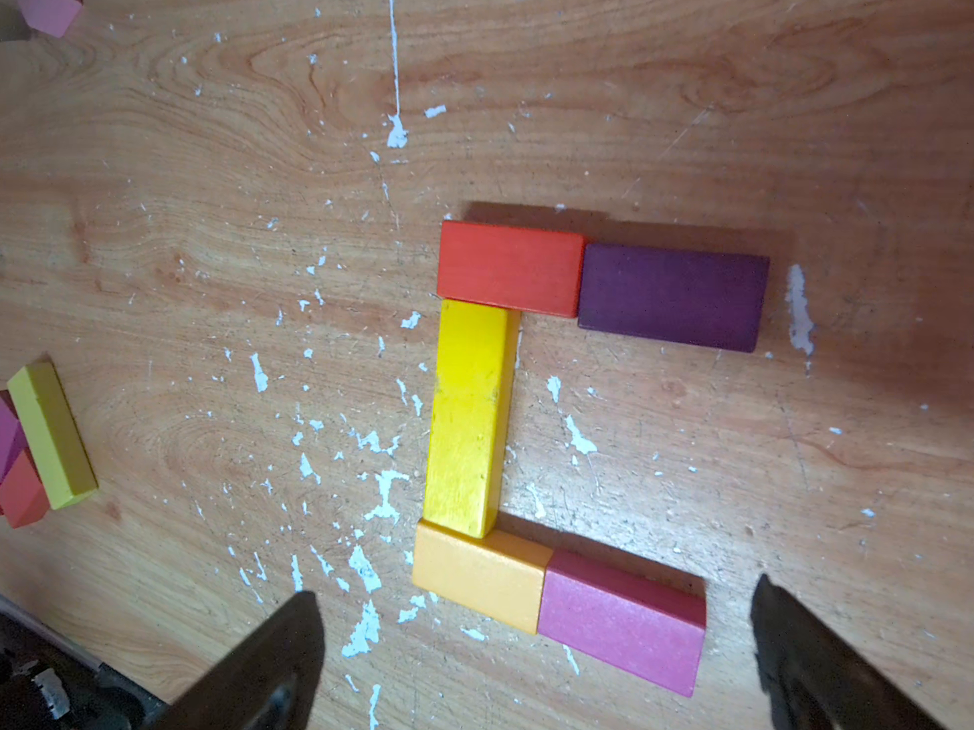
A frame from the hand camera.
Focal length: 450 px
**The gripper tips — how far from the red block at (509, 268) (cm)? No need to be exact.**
That's about 11 centimeters.

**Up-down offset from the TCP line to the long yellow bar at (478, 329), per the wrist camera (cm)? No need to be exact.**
2 centimeters up.

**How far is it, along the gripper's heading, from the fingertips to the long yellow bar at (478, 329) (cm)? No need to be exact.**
Approximately 10 centimeters.

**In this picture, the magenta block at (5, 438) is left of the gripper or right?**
Left, that's it.

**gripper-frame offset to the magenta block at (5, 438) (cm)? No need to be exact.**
Move 38 centimeters left, 10 centimeters down and 19 centimeters forward.

